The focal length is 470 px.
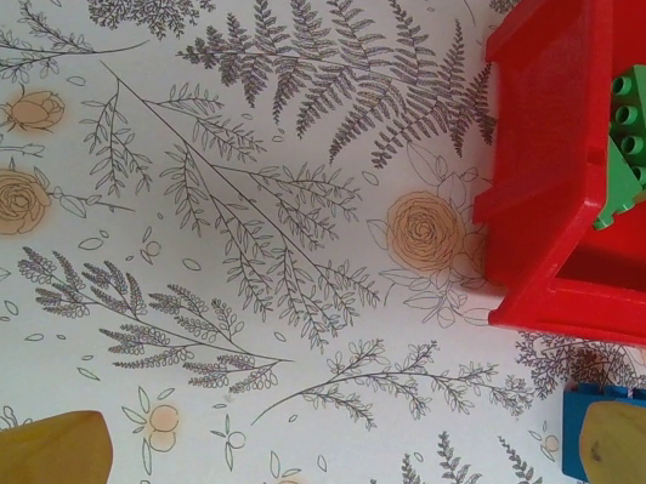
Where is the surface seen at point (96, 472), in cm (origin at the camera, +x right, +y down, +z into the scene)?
(-4.4, 4.5, 9.1)

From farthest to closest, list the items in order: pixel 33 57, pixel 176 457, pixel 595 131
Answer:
pixel 33 57, pixel 176 457, pixel 595 131

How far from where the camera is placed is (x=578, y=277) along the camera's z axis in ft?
0.775

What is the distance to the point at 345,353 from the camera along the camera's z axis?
0.669 ft

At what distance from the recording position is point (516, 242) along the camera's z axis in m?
0.198

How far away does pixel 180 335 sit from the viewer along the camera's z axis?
19.1 cm

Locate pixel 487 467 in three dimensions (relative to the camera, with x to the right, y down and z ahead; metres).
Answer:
(0.074, 0.102, 0.207)

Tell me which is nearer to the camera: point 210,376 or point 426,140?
point 210,376

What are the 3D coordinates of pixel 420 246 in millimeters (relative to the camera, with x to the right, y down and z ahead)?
(46, 2, 223)

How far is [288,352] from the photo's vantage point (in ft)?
0.653

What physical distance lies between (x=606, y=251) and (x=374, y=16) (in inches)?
6.77

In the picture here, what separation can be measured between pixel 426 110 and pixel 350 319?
11.3 cm

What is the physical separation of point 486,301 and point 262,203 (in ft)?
0.378

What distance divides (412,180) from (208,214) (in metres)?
0.097

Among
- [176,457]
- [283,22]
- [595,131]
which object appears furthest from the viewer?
[283,22]

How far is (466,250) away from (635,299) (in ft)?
0.240

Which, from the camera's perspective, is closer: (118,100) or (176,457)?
(176,457)

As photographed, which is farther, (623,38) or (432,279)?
(623,38)

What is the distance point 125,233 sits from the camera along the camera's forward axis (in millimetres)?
195

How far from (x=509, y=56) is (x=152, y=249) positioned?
0.196m

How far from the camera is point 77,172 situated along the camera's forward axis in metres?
0.196

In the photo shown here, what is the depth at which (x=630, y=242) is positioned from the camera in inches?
9.75

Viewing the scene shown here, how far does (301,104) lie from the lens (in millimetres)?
225
